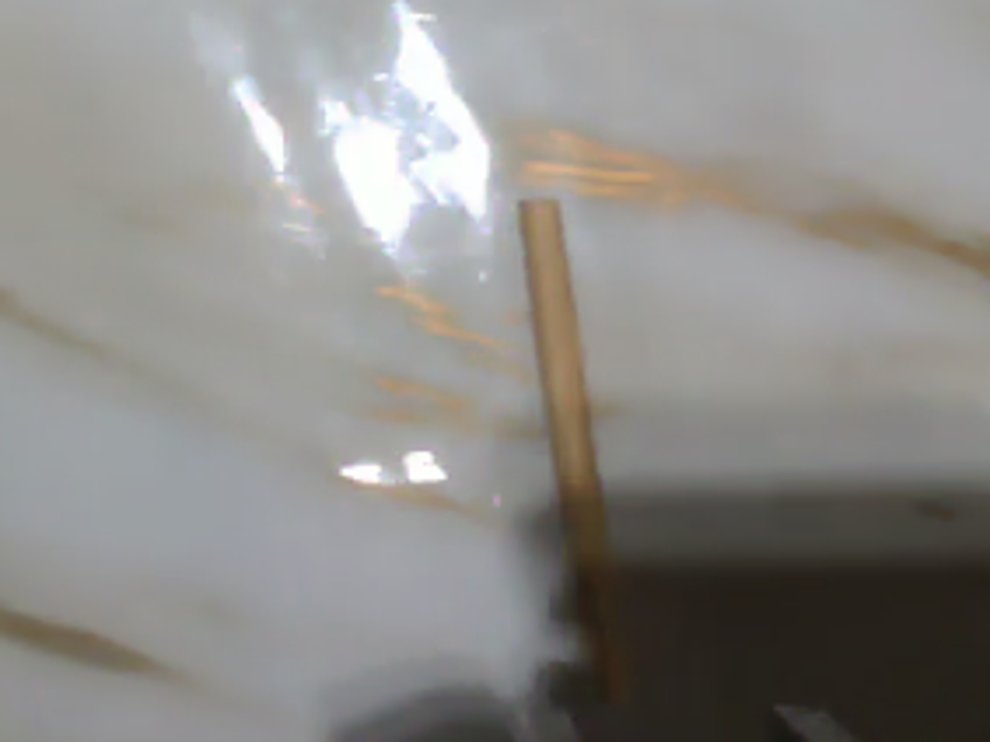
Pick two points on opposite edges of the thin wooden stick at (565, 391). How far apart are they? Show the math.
Physical size ~ 10.2 cm
Edges: (538, 199), (608, 698)
Size in the image = sqrt((608 - 538)**2 + (698 - 199)**2) = 504 px
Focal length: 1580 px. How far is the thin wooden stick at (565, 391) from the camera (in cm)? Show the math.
Depth = focal length * physical size / size in the image = 1580 * 10.2 / 504 = 32.0 cm
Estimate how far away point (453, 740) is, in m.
0.322
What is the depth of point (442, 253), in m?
0.319
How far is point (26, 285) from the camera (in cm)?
32.3
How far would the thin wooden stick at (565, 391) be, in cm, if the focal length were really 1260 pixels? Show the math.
Depth = focal length * physical size / size in the image = 1260 * 10.2 / 504 = 25.5 cm
